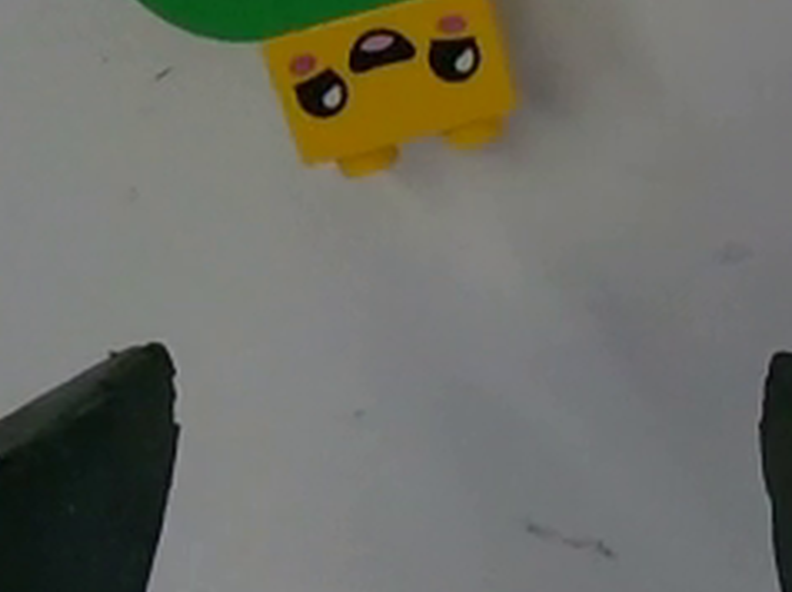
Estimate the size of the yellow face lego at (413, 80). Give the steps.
Real size ~ 3.1 cm
Edges: (288, 116), (505, 54)
Size in the image = sqrt((505 - 288)**2 + (116 - 54)**2) = 226 px
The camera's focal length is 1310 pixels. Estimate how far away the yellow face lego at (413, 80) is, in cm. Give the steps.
Depth = focal length * real size / size in the image = 1310 * 3.1 / 226 = 18.0 cm
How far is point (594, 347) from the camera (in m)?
0.230
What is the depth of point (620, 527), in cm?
24.5
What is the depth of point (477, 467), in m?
0.240
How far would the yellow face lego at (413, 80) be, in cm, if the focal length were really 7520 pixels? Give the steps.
Depth = focal length * real size / size in the image = 7520 * 3.1 / 226 = 103.2 cm
